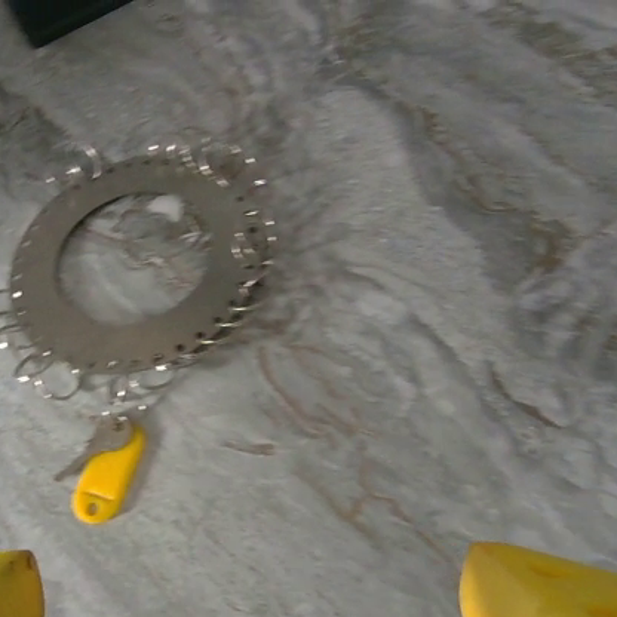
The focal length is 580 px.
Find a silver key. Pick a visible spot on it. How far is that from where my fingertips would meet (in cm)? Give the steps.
Where the fingertips would meet: at (251, 576), depth ≈ 9.3 cm
Silver key: at (113, 433), depth ≈ 26.8 cm
Ahead = object depth − fingertip depth = 26.8 − 9.3 = 17.5 cm
Right of the fingertips ≈ -6.2 cm
Down from the fingertips ≈ 0.0 cm
Distance = √(ahead² + right² + down²) = √(17.5² + (-6.2)² + 0.0²) = 18.6 cm
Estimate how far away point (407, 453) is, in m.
0.25
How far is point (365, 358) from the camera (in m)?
0.27
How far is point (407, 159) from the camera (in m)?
0.31
